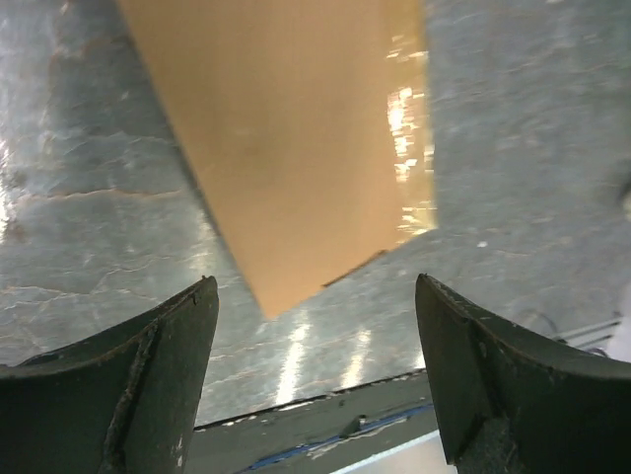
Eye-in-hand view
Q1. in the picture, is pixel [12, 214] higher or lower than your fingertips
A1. higher

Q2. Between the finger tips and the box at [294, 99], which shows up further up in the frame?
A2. the box at [294, 99]

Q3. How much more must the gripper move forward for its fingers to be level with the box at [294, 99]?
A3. 85 mm

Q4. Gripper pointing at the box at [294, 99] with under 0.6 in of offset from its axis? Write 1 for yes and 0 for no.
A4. 0

